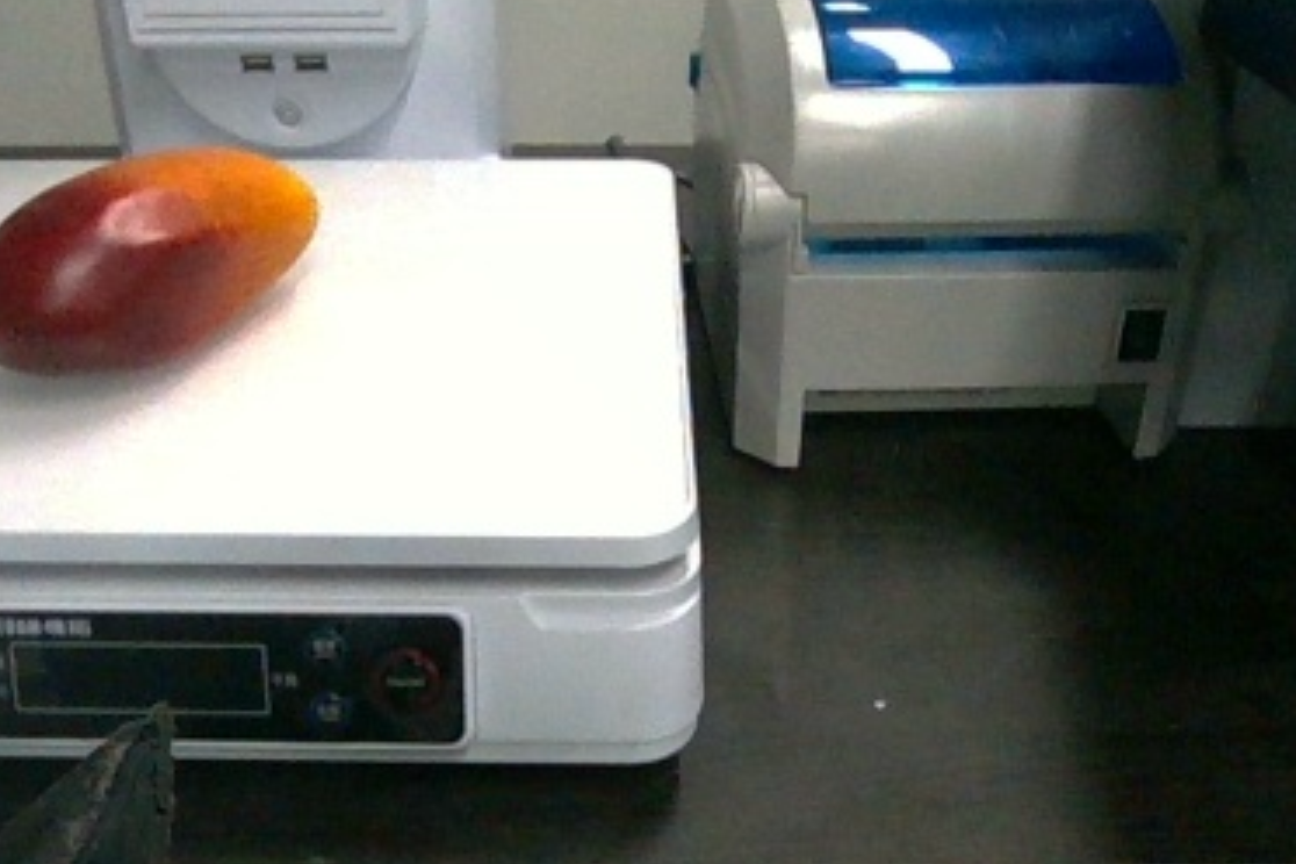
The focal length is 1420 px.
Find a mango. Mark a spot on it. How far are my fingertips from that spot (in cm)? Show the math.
Where the fingertips would meet: pixel (730, 761), depth ≈ 10.1 cm
Mango: pixel (137, 256), depth ≈ 39.9 cm
Ahead = object depth − fingertip depth = 39.9 − 10.1 = 29.8 cm
Right of the fingertips ≈ -14.1 cm
Down from the fingertips ≈ -7.5 cm
Distance = √(ahead² + right² + down²) = √(29.8² + (-14.1)² + (-7.5)²) = 33.8 cm
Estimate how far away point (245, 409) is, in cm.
40.5
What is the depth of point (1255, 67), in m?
0.469
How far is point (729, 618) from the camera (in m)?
0.465
